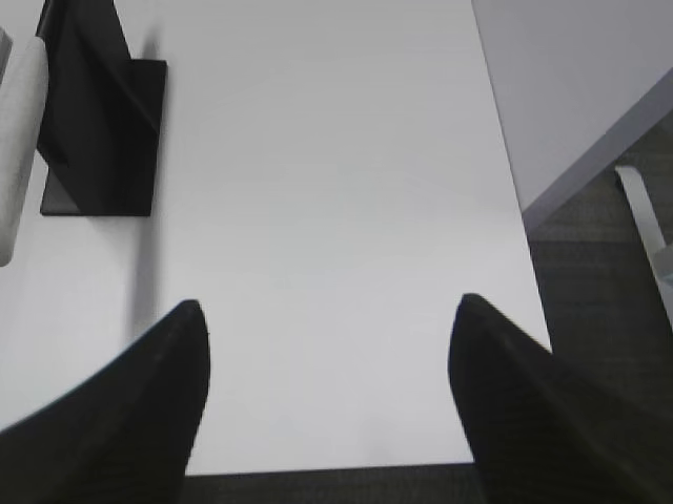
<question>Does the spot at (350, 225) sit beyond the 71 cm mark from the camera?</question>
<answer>nope</answer>
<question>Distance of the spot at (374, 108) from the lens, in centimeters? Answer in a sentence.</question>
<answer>The spot at (374, 108) is at a depth of 48.0 cm.</answer>
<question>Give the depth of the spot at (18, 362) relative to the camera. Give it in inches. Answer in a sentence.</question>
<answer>The spot at (18, 362) appears at a camera distance of 13.7 in.</answer>
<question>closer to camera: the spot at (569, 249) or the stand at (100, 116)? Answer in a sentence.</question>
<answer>Looking at the spot at (569, 249) and the stand at (100, 116), what sits nearer the lens is the stand at (100, 116).</answer>
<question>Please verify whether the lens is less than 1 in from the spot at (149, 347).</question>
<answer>nope</answer>
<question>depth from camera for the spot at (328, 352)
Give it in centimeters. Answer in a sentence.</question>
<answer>Looking through the camera, the spot at (328, 352) is about 38.0 cm away.</answer>
